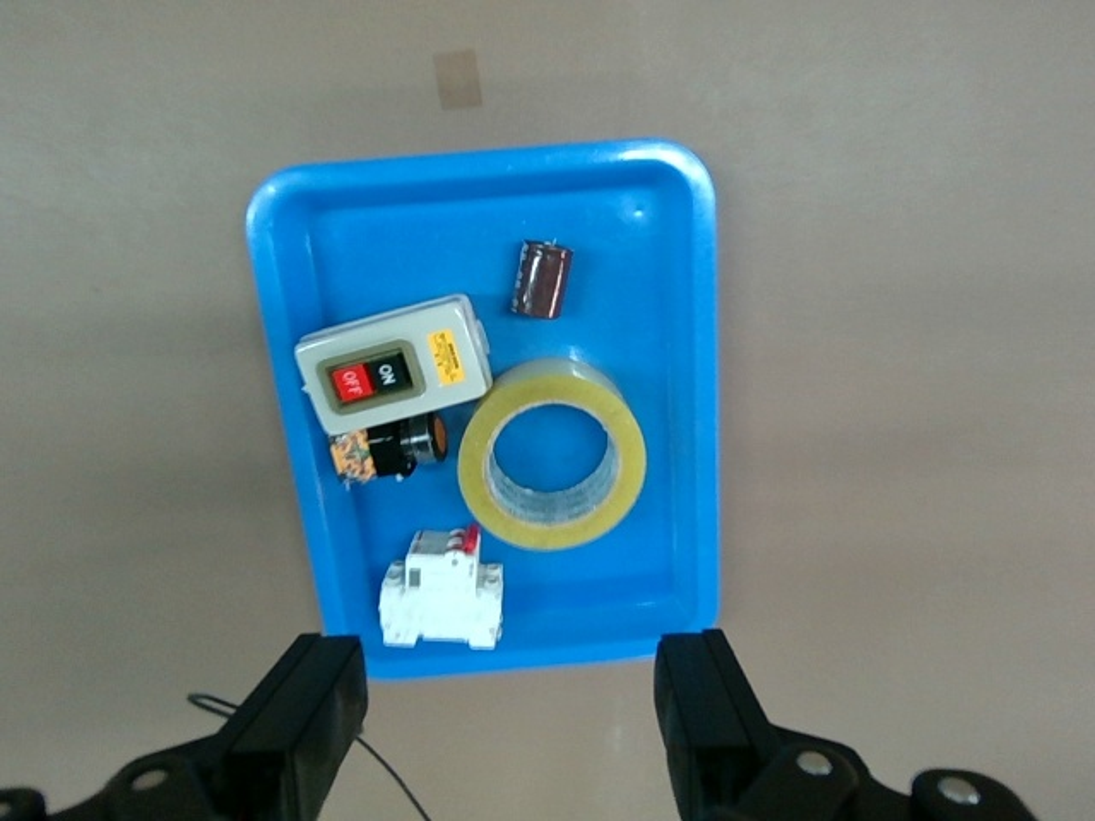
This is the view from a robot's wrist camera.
the tape located at column 633, row 460 width (real) (cm) ... 11.0
the tray located at column 651, row 257 distance from viewpoint (cm) ... 40.7
the tape located at column 633, row 460 z distance from camera (cm) ... 39.4
measured distance the tape located at column 633, row 460 to the tray located at column 651, row 257 (cm) ... 12.5
